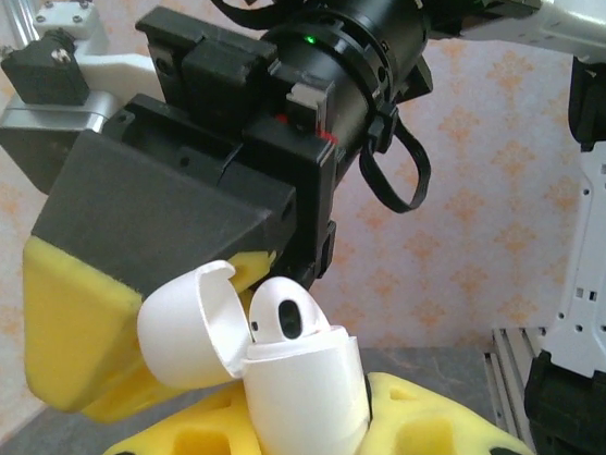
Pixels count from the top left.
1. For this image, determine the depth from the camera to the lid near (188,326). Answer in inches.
2.7 inches
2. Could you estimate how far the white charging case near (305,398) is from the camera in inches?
2.5 inches
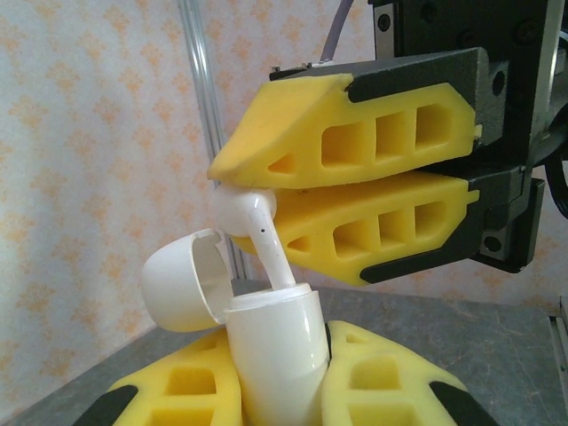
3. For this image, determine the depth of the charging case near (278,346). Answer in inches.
2.6 inches
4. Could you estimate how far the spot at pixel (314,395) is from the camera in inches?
2.6 inches
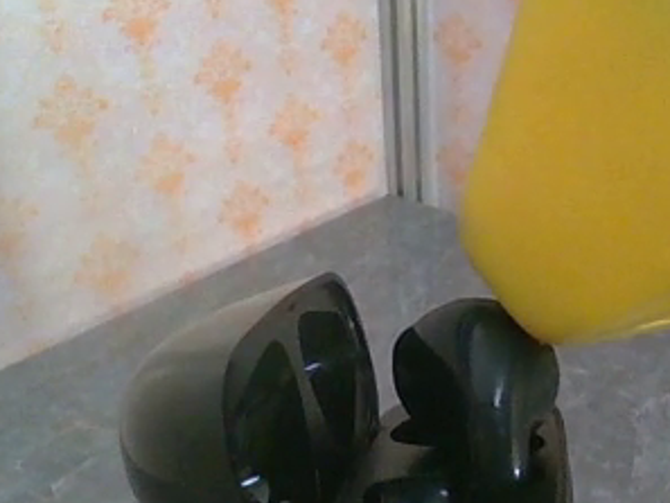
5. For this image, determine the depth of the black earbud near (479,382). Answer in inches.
3.0 inches
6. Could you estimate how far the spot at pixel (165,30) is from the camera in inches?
28.7 inches
